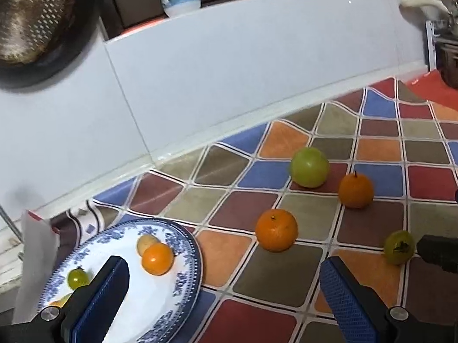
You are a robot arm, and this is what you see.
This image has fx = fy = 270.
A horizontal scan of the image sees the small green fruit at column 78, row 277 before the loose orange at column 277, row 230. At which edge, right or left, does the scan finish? Right
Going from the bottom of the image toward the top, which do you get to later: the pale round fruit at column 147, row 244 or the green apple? The green apple
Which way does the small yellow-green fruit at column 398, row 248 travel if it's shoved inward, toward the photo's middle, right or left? Left
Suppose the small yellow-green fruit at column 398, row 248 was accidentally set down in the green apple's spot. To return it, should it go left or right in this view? Right
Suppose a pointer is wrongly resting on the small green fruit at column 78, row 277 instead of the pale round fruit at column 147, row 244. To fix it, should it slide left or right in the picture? Right
